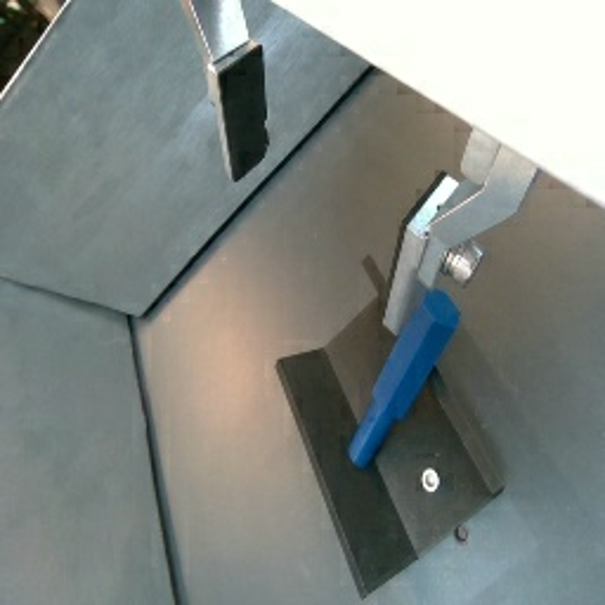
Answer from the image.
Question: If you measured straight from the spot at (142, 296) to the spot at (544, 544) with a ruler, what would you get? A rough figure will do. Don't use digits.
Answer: Three hundred sixty-two millimetres.

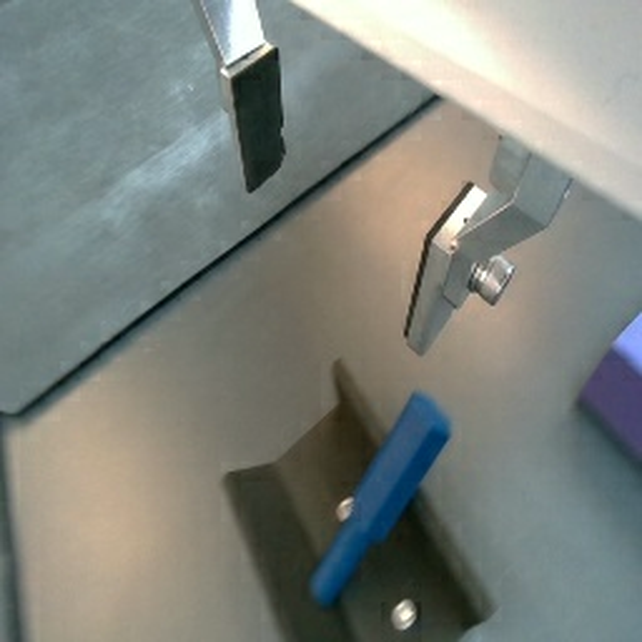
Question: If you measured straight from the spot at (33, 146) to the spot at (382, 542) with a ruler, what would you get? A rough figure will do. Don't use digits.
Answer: Three hundred thirty-one millimetres.

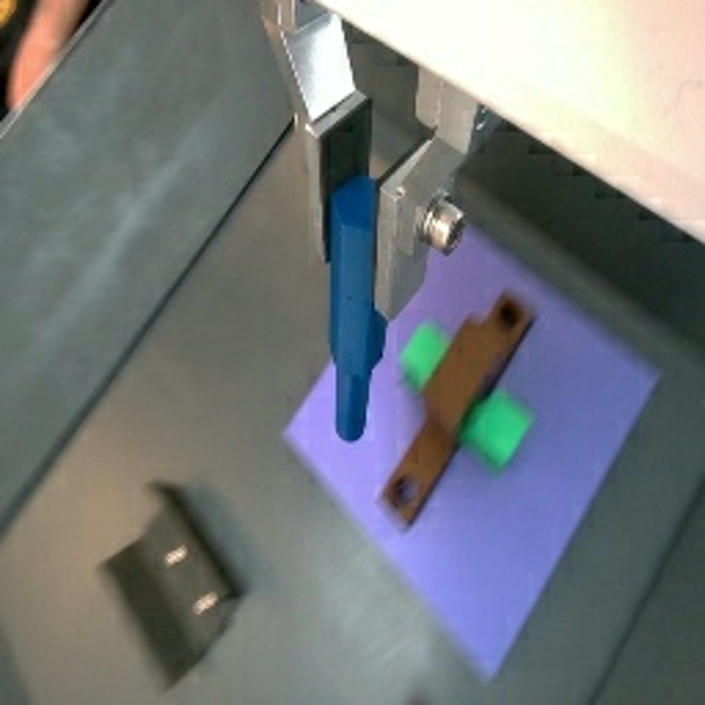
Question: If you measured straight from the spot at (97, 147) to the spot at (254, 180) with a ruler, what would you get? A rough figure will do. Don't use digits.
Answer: One hundred eighty-one millimetres.

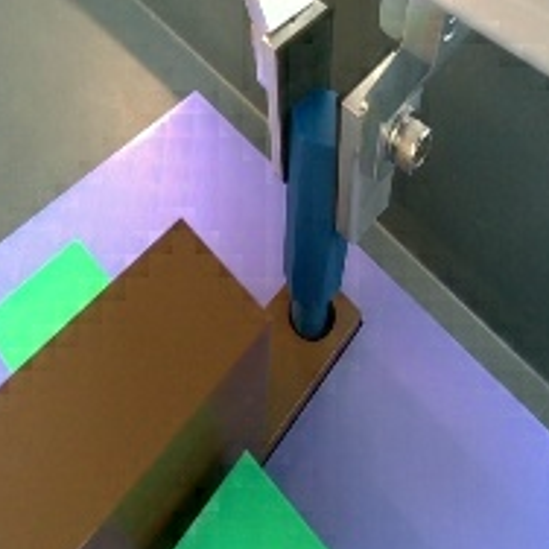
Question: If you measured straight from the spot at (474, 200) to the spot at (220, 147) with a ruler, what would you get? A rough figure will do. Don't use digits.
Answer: One hundred thirty-nine millimetres.

